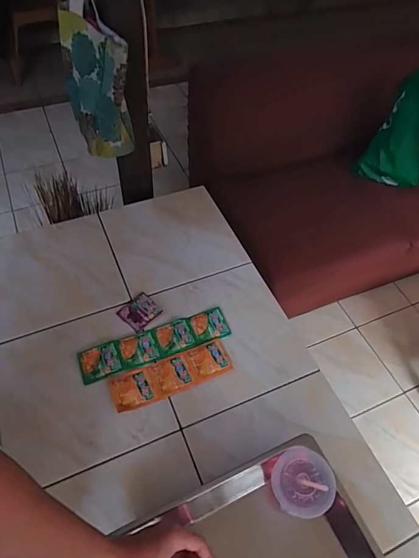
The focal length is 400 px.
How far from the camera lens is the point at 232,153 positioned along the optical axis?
172.0cm

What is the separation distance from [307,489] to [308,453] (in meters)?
0.052

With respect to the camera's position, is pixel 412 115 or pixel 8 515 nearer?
pixel 8 515

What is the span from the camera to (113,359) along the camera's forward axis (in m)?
0.776

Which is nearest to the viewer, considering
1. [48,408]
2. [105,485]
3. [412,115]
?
[105,485]

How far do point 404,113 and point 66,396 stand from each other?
4.913ft

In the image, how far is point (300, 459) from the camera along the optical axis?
23.71 inches

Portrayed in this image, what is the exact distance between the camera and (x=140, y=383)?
0.753 metres

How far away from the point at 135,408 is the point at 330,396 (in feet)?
1.205

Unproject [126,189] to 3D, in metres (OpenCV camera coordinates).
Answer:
(-0.240, -0.259, 1.158)

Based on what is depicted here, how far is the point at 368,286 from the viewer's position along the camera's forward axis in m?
1.660

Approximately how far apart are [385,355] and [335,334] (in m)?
0.202

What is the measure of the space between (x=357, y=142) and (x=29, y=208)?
152.8 centimetres

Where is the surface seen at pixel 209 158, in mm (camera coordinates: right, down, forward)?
(-1, -525, 1742)

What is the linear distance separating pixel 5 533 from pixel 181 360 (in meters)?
0.425

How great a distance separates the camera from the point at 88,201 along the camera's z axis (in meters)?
1.013

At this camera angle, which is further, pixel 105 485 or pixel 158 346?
pixel 158 346

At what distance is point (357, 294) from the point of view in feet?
5.533

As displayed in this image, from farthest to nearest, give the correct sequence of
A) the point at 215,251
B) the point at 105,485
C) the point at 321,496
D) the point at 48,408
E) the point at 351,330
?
1. the point at 351,330
2. the point at 215,251
3. the point at 48,408
4. the point at 105,485
5. the point at 321,496

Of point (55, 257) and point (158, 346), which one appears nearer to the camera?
point (158, 346)

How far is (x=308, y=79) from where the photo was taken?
65.08 inches

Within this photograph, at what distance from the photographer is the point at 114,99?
2.565 ft

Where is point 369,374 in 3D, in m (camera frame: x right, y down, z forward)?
(0.606, 0.360, 1.507)
